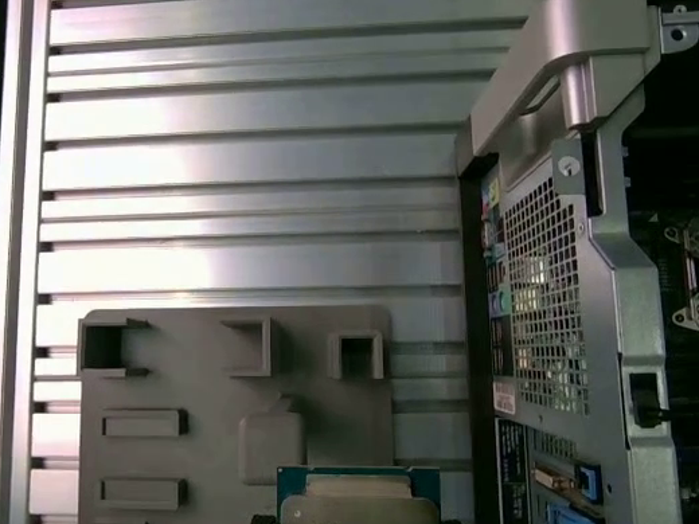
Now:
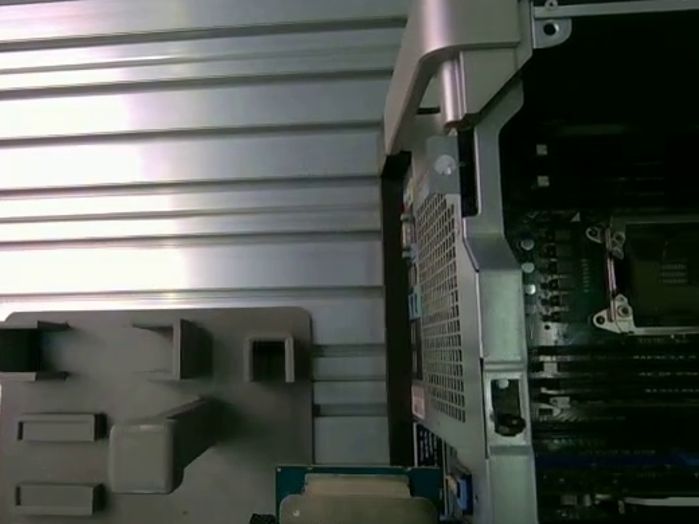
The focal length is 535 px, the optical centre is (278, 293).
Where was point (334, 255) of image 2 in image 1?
[411, 255]
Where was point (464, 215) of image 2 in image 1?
[589, 215]
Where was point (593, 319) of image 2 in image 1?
[672, 317]
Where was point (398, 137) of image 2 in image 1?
[494, 139]
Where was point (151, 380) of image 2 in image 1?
[232, 377]
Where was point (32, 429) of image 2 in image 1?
[116, 424]
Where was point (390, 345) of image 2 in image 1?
[471, 343]
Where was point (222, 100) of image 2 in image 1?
[299, 101]
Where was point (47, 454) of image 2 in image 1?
[130, 450]
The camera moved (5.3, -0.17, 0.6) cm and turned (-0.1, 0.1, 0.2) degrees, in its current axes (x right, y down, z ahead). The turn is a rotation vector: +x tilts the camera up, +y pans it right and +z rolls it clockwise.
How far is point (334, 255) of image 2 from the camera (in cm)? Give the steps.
Match in image 1: (411, 255)
Lens distortion: small
Corrected for the turn = (411, 255) rotated by (0.1, -0.1, -0.2) degrees = (410, 254)
Disparity in x = 410 - 334 = 76 px
Pixels from centre = 410 - 278 = 132 px
Depth = (focal length * move right - pixels from centre * move ahead) / disparity = (535 * 5.3 - 132 * 0.6) / 76 = (2835.5 - 79.2) / 76 = 2756.3 / 76 = 36.3 cm
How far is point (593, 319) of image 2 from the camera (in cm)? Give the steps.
Match in image 1: (672, 317)
Lens distortion: small
Corrected for the turn = (672, 317) rotated by (0.1, -0.1, -0.2) degrees = (671, 315)
Disparity in x = 671 - 593 = 78 px
Pixels from centre = 671 - 278 = 393 px
Depth = (focal length * move right - pixels from centre * move ahead) / disparity = (535 * 5.3 - 393 * 0.6) / 78 = (2835.5 - 235.8) / 78 = 2599.7 / 78 = 33.3 cm
